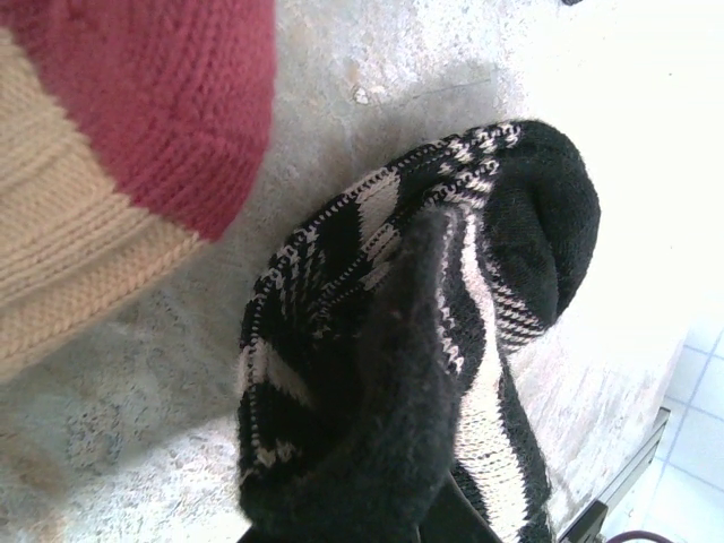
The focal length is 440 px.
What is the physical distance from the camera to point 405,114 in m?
0.104

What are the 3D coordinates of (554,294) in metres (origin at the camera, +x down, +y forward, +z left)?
(0.006, 0.131, -0.058)

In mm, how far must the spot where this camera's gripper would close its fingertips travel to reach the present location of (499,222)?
63

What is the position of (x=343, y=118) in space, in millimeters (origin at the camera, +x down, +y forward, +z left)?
(-33, 93, 4)

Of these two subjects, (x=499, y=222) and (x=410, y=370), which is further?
(x=499, y=222)

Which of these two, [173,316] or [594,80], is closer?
[173,316]

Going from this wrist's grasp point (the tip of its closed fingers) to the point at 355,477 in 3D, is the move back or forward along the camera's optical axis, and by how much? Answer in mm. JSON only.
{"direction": "back", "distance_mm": 35}

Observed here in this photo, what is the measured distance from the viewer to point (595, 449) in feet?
1.110

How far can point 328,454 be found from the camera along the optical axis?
0.068 m

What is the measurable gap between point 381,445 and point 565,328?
18.3 cm

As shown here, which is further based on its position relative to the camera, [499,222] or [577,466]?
[577,466]

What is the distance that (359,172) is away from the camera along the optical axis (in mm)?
100

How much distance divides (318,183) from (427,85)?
3.8cm

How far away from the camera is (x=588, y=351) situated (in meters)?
0.253

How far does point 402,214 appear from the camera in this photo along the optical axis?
9.6 cm

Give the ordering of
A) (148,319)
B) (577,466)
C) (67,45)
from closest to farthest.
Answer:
(67,45) → (148,319) → (577,466)

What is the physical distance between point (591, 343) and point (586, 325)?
21mm

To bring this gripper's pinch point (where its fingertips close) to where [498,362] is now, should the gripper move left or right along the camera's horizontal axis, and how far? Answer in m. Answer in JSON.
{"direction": "right", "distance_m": 0.027}

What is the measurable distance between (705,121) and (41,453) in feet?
1.148

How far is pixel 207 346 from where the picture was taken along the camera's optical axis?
0.289ft

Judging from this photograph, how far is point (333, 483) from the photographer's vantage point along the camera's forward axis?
0.061 m

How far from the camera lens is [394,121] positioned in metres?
0.102

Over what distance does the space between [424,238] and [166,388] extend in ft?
0.186

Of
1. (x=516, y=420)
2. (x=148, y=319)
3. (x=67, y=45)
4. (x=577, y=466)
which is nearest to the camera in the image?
(x=67, y=45)

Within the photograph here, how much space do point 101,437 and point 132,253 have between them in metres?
0.045

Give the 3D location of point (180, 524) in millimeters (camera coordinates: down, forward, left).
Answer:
(56, 97, 40)

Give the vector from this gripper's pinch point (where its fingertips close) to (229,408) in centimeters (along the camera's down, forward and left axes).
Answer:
(-0.3, 0.1, 3.0)
